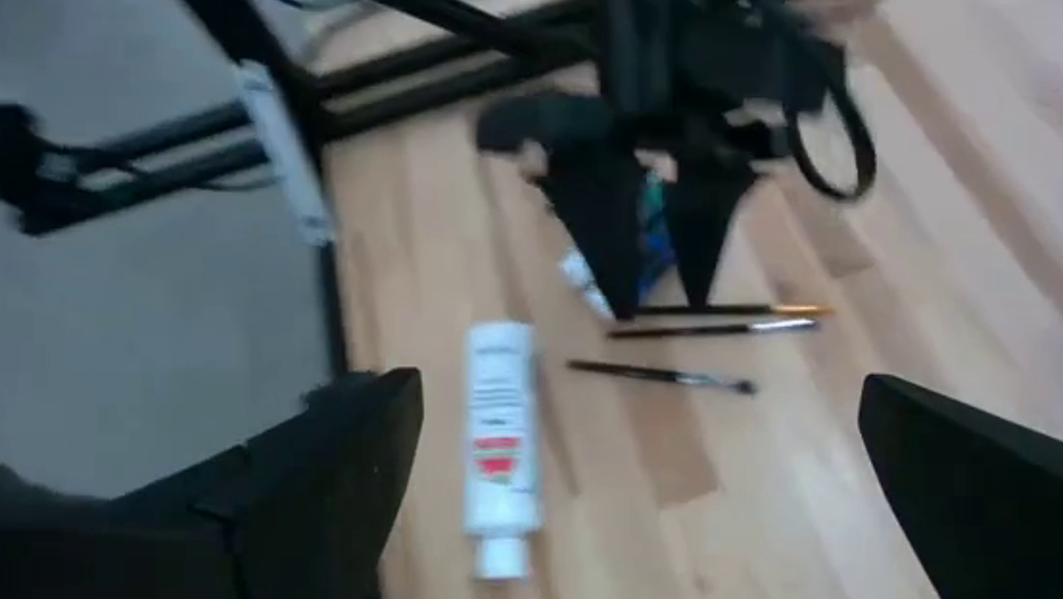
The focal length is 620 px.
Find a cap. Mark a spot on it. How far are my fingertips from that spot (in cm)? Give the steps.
Where the fingertips would meet: at (645, 397), depth ≈ 10.9 cm
Cap: at (501, 550), depth ≈ 37.2 cm
Forward = object depth - fingertip depth = 37.2 - 10.9 = 26.3 cm
Right of the fingertips ≈ -6.1 cm
Down from the fingertips ≈ 13.7 cm
Distance = sqrt(forward^2 + right^2 + down^2) = sqrt(26.3^2 + (-6.1)^2 + 13.7^2) = 30.3 cm
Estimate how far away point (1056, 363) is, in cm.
41.8
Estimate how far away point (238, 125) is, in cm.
58.6
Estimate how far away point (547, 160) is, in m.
0.263
